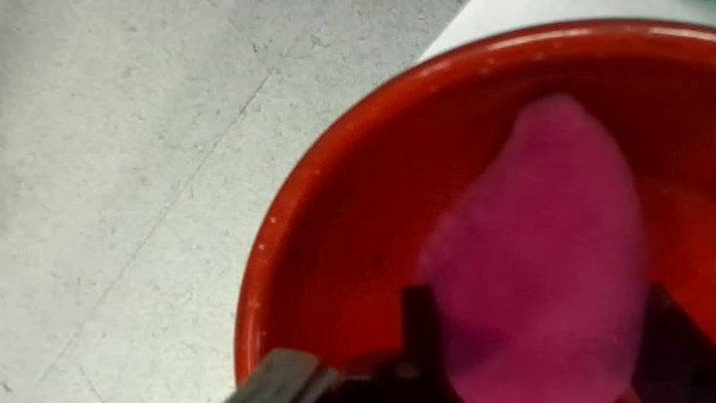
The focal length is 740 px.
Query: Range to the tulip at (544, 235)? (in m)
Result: Looks like 0.145 m.
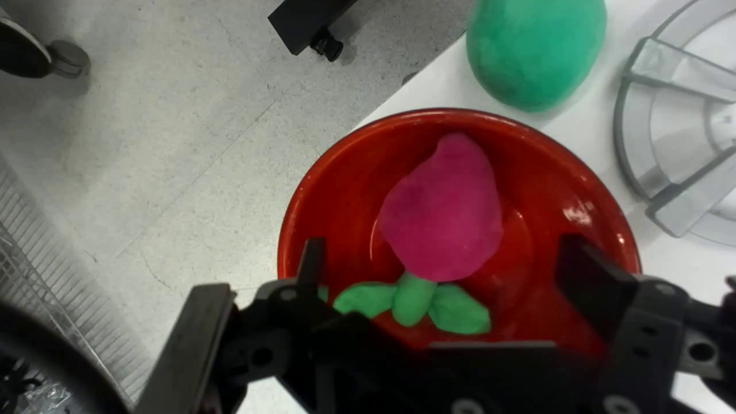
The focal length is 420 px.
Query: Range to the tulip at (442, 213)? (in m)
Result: Looks like 0.204 m.
